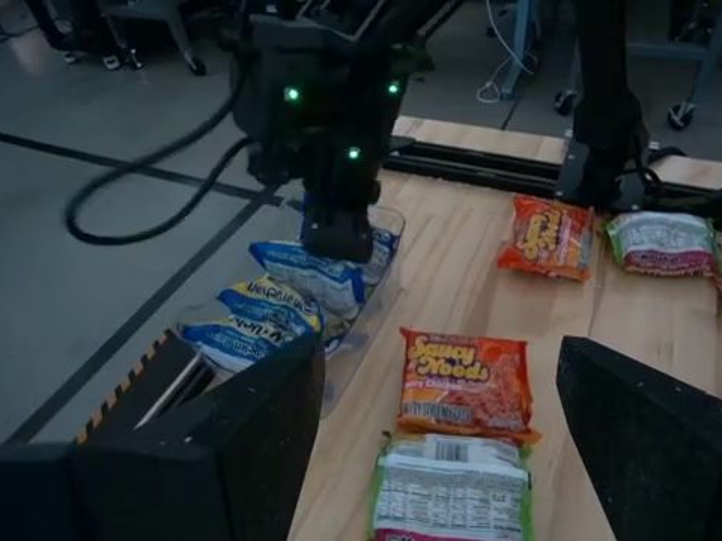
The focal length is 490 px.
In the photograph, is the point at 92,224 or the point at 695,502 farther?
the point at 92,224

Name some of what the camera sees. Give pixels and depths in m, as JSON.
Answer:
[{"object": "blue-and-yellow packets", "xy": [309, 271], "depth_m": 0.523}]

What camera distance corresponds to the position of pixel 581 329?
564 millimetres

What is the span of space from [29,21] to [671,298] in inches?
238.68

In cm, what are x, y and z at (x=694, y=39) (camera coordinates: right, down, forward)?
(198.4, -137.8, 271.5)

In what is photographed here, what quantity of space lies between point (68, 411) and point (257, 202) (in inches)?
49.81

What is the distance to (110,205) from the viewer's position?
270.9 centimetres

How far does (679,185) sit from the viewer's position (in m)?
0.714

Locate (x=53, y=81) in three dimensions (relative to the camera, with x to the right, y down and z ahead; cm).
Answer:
(-240.7, -148.6, 404.6)

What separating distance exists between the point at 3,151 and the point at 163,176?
4.017ft

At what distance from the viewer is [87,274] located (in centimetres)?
232.0

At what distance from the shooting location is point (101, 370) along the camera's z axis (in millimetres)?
1904

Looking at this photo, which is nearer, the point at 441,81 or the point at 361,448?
the point at 361,448

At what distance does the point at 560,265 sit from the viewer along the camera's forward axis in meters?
0.608

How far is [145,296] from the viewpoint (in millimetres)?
2173

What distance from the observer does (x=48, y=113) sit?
3608mm

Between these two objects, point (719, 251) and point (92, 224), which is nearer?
point (719, 251)

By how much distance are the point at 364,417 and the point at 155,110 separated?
352.5 centimetres
